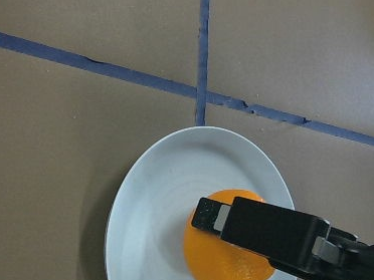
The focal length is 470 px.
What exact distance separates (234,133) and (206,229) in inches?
3.72

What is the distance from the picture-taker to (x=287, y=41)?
18.66 inches

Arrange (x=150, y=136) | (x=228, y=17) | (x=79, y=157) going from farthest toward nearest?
(x=228, y=17), (x=150, y=136), (x=79, y=157)

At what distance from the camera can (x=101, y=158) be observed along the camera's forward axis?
337 mm

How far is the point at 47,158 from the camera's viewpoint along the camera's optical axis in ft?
1.027

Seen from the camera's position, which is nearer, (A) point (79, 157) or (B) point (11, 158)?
(B) point (11, 158)

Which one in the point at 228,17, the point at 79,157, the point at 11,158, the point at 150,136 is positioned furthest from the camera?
the point at 228,17

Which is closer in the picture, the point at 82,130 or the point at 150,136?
the point at 82,130

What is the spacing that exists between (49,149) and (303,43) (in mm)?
294

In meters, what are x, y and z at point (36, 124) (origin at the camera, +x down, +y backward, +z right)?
(-0.010, -0.312, -0.101)

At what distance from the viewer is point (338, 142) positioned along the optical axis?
0.500m

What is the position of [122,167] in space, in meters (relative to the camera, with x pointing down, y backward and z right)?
(0.020, -0.345, -0.048)

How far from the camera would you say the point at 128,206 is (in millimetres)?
337

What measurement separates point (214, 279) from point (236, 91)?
0.563ft

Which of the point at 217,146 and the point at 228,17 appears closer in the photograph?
the point at 217,146

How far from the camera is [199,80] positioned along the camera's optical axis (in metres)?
0.402

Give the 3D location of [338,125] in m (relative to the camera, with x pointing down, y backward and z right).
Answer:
(-0.014, -0.504, 0.160)

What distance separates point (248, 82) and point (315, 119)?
0.097m

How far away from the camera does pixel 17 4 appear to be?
318mm

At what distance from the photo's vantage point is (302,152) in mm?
464

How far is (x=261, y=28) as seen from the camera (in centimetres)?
45.6

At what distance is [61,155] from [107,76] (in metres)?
0.071

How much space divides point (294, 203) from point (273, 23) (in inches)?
6.91
